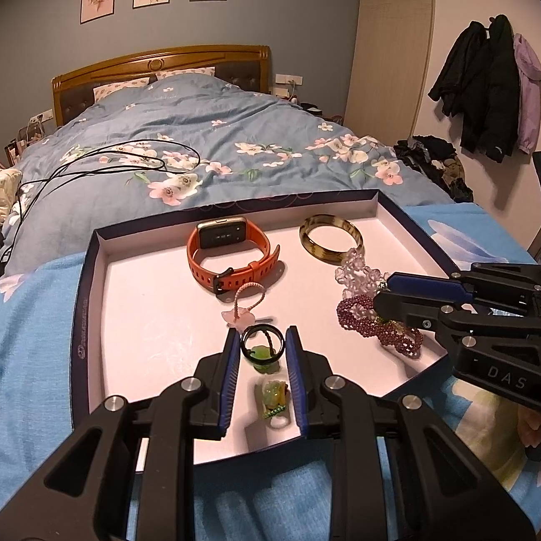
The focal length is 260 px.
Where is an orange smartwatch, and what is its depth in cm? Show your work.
Position in the image: (214, 233)
Opposite edges: (188, 263), (269, 244)
Size in pixels = √((269 − 188)² + (263 − 244)²) = 83 px
Actual size ≈ 6.7 cm
Depth = focal length × actual size / size in pixels = 260 × 6.7 / 83 = 21.0 cm
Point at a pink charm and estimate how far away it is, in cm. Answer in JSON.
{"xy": [240, 318], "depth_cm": 16.1}
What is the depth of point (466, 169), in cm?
115.0
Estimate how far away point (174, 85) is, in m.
1.267
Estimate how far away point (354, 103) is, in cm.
198.0
